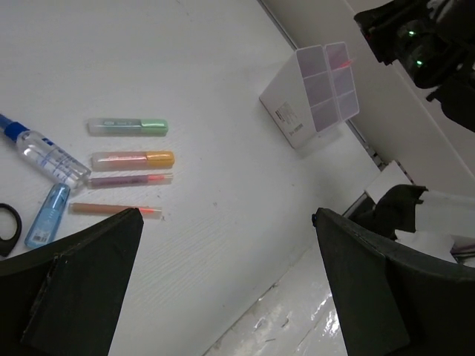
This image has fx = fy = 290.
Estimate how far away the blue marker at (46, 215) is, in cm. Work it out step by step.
Actual span ≈ 2.6 cm
Opposite edges: (39, 211), (59, 222)
Span in the image = √((59 − 39)² + (222 − 211)²) = 23 px
Distance from the camera = focal length × actual span / span in the image = 290 × 2.6 / 23 = 32.8 cm
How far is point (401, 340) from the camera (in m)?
0.074
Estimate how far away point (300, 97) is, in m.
0.550
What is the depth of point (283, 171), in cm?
58.0
